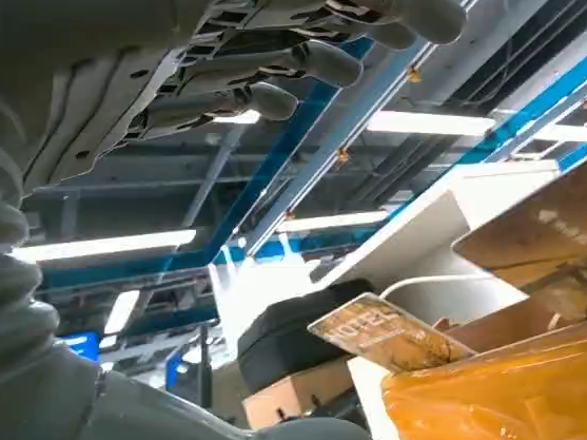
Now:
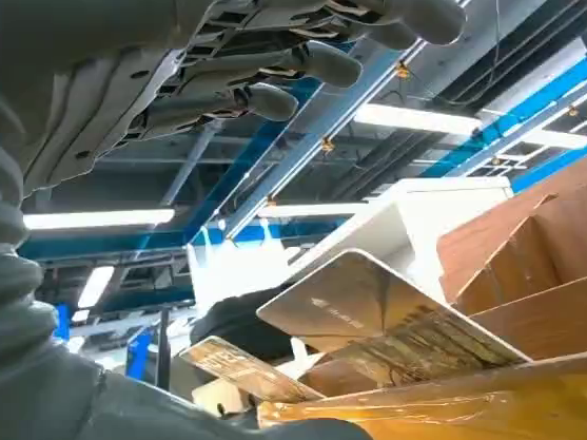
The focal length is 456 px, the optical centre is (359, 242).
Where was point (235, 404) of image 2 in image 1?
[294, 408]
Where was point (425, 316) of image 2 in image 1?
out of view
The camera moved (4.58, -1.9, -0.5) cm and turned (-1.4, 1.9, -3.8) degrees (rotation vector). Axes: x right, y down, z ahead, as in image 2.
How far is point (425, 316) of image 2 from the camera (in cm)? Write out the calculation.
Match in image 1: out of view, so can't triangulate
Depth ≈ 9.0 cm
